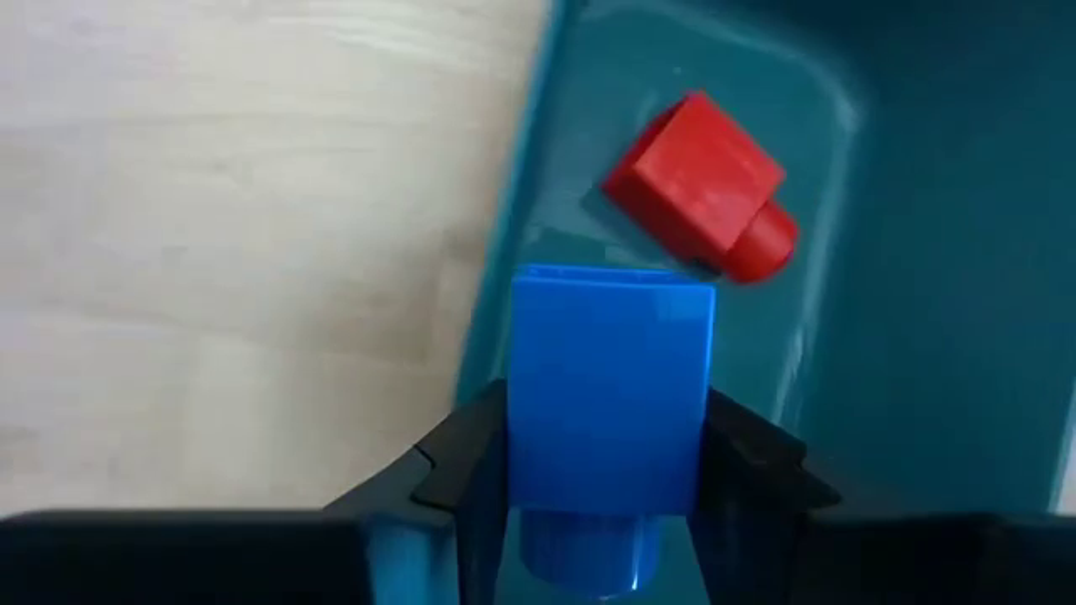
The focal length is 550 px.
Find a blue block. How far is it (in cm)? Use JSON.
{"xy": [611, 325], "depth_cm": 8.1}
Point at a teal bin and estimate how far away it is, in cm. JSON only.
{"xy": [898, 350], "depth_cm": 16.9}
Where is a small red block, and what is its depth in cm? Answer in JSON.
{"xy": [693, 184], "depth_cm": 15.3}
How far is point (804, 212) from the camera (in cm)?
19.5
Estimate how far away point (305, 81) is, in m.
0.161
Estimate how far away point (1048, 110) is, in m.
0.144
